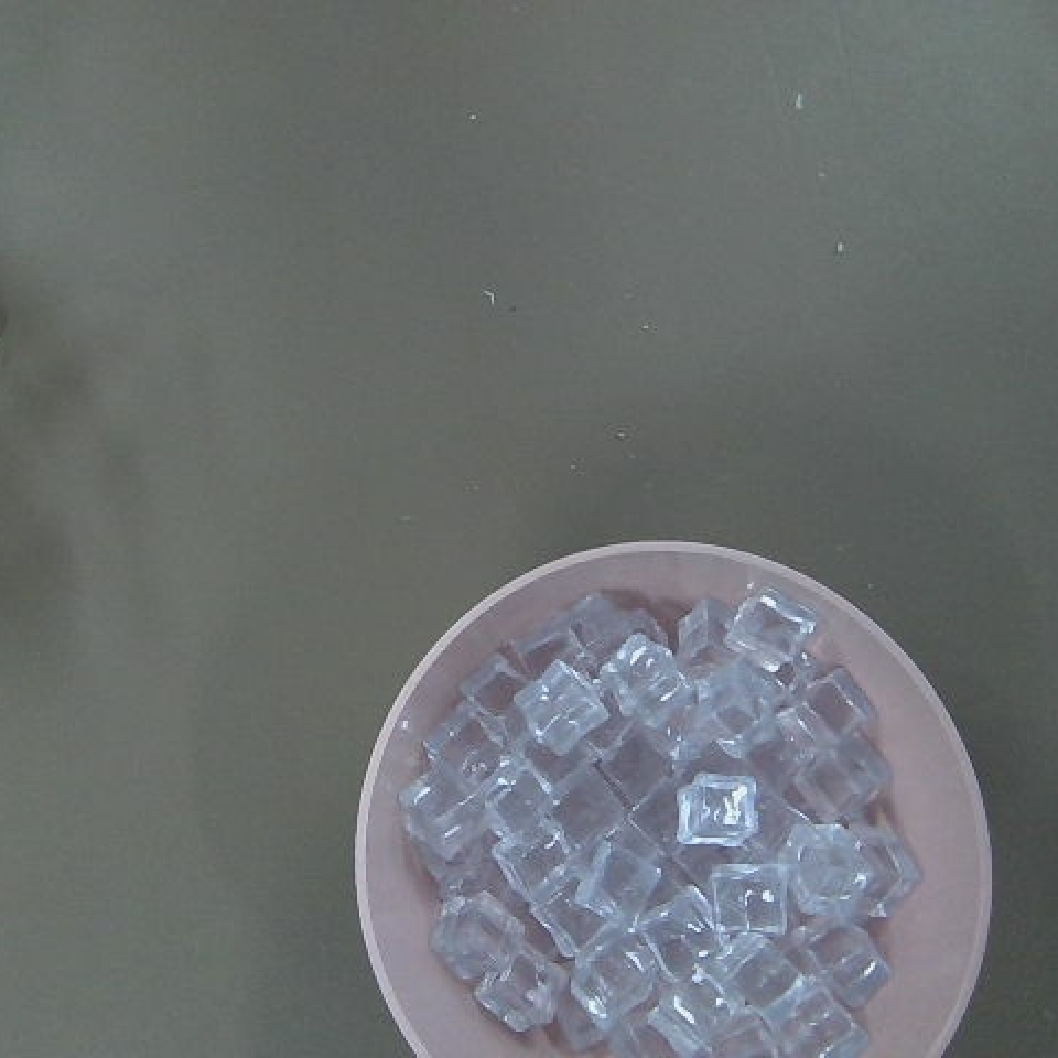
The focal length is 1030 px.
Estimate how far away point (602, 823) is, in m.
0.36
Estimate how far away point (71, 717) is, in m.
0.43
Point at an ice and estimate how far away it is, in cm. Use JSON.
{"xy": [717, 803], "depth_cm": 35.6}
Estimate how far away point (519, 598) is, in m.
0.35
